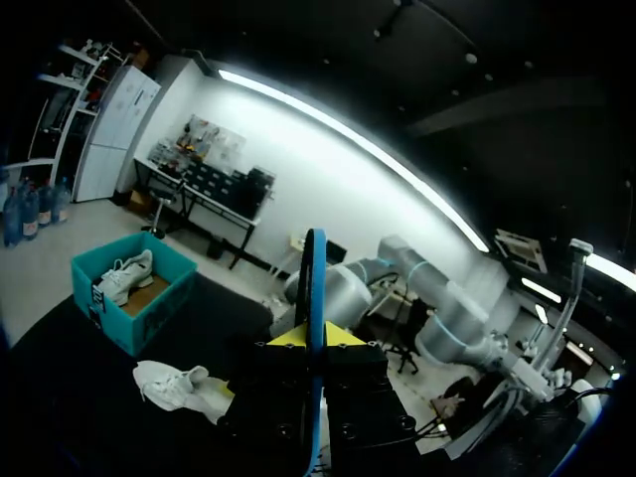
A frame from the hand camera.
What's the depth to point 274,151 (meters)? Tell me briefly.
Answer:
About 2.88 metres.
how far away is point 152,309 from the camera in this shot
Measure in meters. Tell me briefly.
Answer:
0.40 metres from the camera.
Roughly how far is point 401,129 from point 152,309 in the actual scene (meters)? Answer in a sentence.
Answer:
The distance is about 3.28 metres.
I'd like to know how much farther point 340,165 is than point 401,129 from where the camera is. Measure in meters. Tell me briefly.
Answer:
0.49 metres more distance.
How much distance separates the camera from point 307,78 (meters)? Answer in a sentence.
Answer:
I'd estimate 2.42 metres.
